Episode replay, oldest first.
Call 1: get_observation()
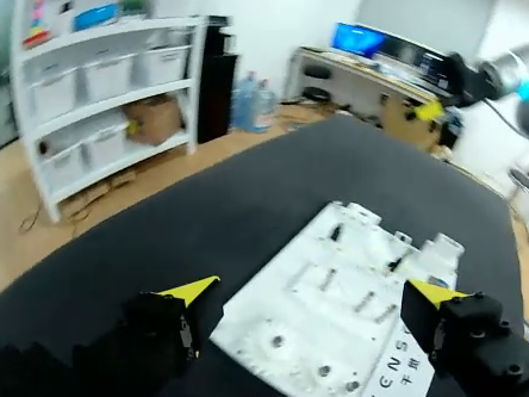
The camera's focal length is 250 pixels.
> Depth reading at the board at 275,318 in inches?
It's roughly 9.9 inches from the lens.
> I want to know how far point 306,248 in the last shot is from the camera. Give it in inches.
I'd estimate 13.3 inches.
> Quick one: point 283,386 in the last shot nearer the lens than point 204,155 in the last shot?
yes
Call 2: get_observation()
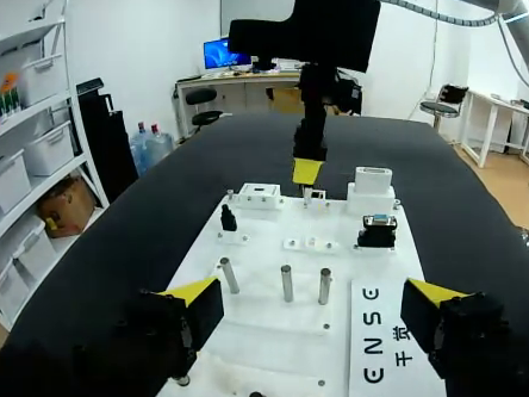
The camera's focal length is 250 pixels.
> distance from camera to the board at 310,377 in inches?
5.5 inches, roughly.
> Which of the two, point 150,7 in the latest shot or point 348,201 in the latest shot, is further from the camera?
Point 150,7 in the latest shot is further.
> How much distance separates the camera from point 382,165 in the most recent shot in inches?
I'd say 16.8 inches.
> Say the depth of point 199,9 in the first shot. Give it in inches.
46.4 inches.
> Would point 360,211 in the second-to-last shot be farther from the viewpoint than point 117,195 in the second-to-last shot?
no
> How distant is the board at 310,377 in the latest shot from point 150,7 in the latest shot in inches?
Roughly 111.5 inches in a straight line.
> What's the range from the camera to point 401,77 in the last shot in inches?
94.9 inches from the camera.
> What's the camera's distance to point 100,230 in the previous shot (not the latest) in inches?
Roughly 12.4 inches from the viewpoint.
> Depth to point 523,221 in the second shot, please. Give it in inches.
The depth is 45.5 inches.
